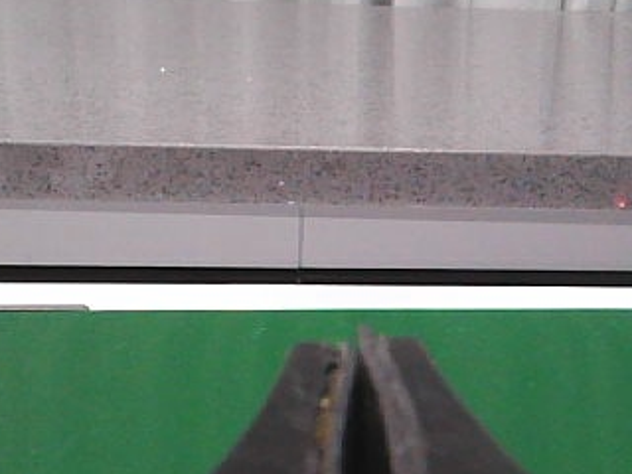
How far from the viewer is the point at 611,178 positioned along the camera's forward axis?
2.034 feet

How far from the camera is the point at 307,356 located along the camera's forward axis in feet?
0.375

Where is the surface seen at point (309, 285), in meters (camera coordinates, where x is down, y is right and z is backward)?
(0.032, -0.005, -0.651)

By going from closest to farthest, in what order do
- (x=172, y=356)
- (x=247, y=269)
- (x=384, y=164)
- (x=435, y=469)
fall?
(x=435, y=469)
(x=172, y=356)
(x=384, y=164)
(x=247, y=269)

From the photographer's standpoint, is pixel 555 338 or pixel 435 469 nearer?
pixel 435 469

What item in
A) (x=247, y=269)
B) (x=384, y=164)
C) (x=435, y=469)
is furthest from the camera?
(x=247, y=269)

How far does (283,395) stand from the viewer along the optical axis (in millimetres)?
104

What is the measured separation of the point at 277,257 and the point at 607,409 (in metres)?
0.309

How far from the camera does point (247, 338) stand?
1.422 feet

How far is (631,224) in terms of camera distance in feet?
2.102

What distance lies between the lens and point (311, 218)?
63.9cm

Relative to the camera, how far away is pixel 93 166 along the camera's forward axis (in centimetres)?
61.6

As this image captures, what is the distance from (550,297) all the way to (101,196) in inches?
11.76

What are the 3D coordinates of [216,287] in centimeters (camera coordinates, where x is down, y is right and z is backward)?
(3.3, -6.6, -64.5)

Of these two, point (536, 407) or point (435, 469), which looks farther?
point (536, 407)

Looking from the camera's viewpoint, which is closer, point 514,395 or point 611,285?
point 514,395

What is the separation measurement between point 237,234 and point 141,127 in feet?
0.313

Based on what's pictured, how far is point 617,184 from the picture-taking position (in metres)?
0.622

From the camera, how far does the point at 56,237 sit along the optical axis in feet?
2.106

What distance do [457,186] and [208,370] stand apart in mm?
268

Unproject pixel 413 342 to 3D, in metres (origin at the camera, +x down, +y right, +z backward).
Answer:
(0.013, 0.012, -0.118)

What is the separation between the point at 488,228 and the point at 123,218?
0.788 ft

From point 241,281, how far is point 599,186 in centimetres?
24.4
